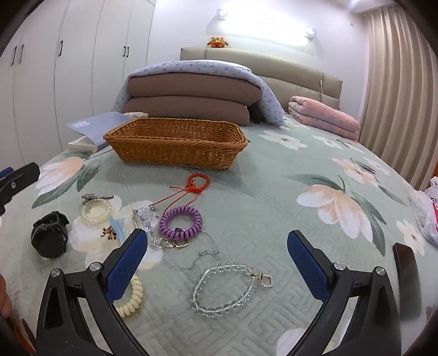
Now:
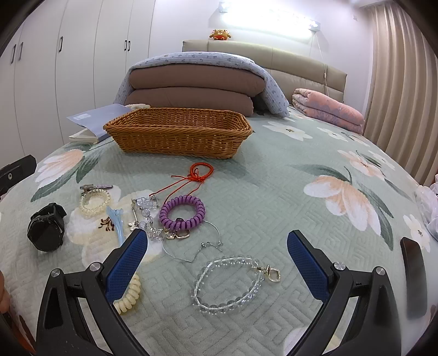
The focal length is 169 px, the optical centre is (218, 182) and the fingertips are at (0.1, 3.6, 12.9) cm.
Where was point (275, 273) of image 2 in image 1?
[268, 279]
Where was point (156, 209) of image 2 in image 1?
[156, 219]
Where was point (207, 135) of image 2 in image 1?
[204, 147]
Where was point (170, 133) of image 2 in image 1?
[169, 145]
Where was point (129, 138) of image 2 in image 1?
[129, 148]
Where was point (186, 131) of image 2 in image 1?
[184, 144]
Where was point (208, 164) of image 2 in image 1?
[205, 175]
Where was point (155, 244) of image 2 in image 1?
[156, 252]
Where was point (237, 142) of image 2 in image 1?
[232, 154]
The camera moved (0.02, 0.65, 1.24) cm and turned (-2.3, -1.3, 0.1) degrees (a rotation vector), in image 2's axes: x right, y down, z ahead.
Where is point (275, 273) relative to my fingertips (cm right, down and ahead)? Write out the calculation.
Same point in image 1: (268, 279)
Lens distortion: too large to triangulate
Depth by eye ≈ 13.7 cm
Right of the camera ≈ 5.5 cm
Down from the camera ≈ 8.6 cm
From the fingertips = (right, down, depth) - fingertips = (5.5, 8.6, 13.7) - (0.1, 3.6, 12.9) = (5.4, 5.0, 0.8) cm
If I closed now, would that point be between the fingertips? no
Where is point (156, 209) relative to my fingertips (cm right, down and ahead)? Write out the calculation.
Same point in image 1: (156, 219)
Lens distortion: small
With the camera's turn undone = (156, 219) rotated by (2.3, 1.3, -0.1) degrees = (161, 212)
Shift in x = 161 - 156 = 5 px, too small to triangulate
Depth by eye ≈ 19.4 cm
Right of the camera ≈ -7.5 cm
Down from the camera ≈ 3.3 cm
From the fingertips = (right, down, depth) - fingertips = (-7.5, 3.3, 19.4) - (0.1, 3.6, 12.9) = (-7.6, -0.3, 6.5) cm
If I closed now, would that point be between the fingertips? no
